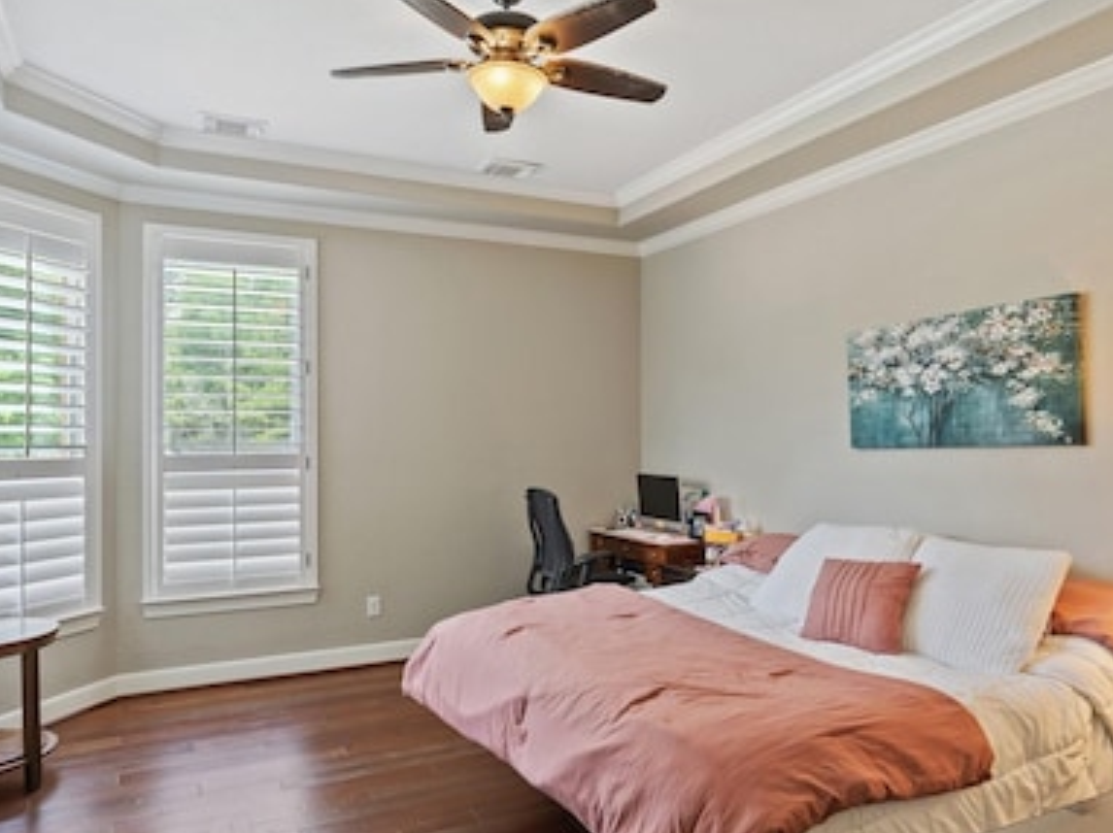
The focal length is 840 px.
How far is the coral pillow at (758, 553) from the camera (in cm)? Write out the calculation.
Edge pixels: (721, 564), (798, 535)
Real size ≈ 41.4 cm
Apparent size = √((798 - 721)² + (564 - 535)²) = 82 px
Depth = focal length × real size / apparent size = 840 × 41.4 / 82 = 424.1 cm
